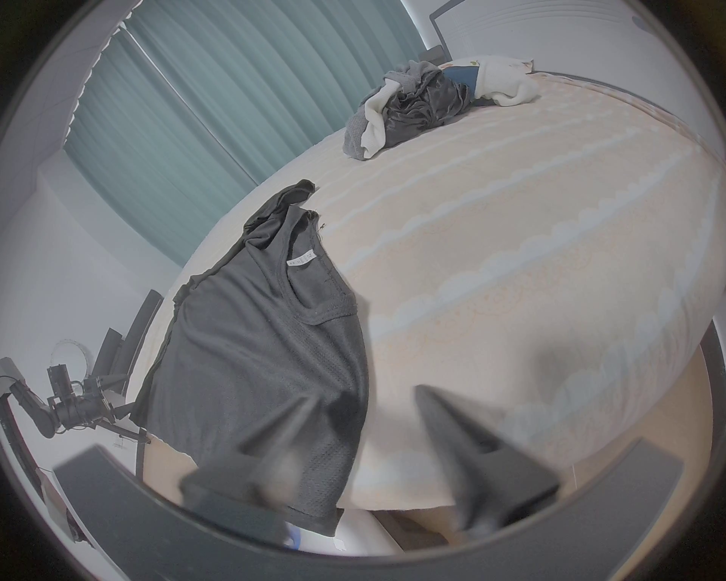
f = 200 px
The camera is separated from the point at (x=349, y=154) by 35.4 cm.
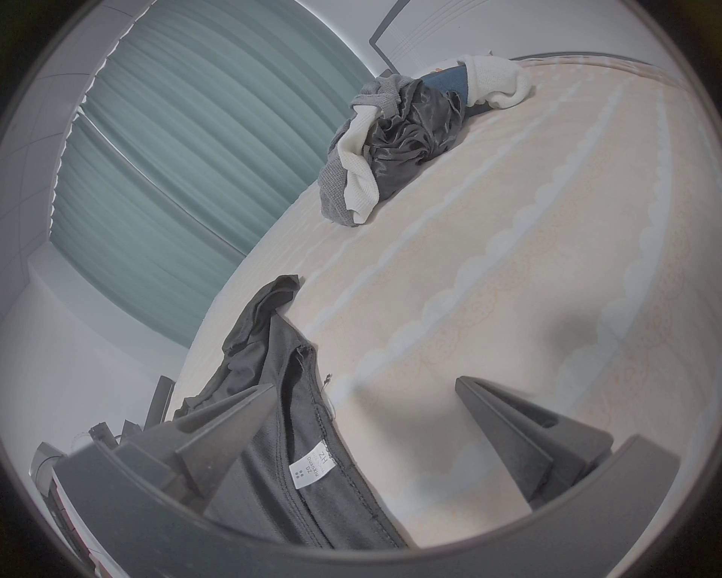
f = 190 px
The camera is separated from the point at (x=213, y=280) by 157.3 cm.
